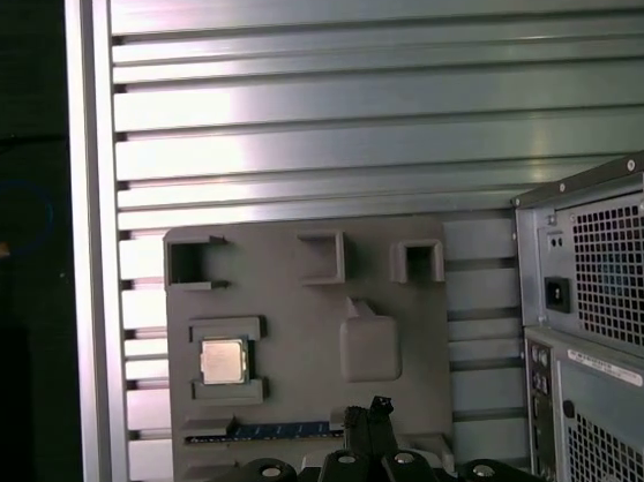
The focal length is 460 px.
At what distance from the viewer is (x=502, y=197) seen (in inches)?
14.25

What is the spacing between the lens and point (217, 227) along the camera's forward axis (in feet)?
1.205

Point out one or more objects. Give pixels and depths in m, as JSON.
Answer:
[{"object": "cpu", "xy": [223, 361], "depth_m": 0.346}]

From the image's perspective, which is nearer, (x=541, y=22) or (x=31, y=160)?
(x=541, y=22)

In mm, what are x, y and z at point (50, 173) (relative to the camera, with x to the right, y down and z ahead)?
(-741, -184, 1267)

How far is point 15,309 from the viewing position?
4.097 ft

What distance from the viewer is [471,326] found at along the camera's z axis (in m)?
0.359

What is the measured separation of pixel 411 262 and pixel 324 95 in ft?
0.498

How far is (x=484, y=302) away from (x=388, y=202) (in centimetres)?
11.1

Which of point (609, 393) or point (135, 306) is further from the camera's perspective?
point (135, 306)

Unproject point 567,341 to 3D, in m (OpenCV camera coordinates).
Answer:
(0.157, 0.065, 0.284)

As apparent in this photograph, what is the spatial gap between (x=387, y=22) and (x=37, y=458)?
140.2 centimetres

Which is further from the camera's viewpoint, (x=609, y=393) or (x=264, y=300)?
(x=264, y=300)

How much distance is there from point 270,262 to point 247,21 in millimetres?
198

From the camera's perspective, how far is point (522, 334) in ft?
1.172

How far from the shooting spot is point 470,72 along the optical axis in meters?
0.367

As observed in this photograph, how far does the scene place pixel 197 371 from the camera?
0.356 metres

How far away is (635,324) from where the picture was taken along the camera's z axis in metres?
0.234
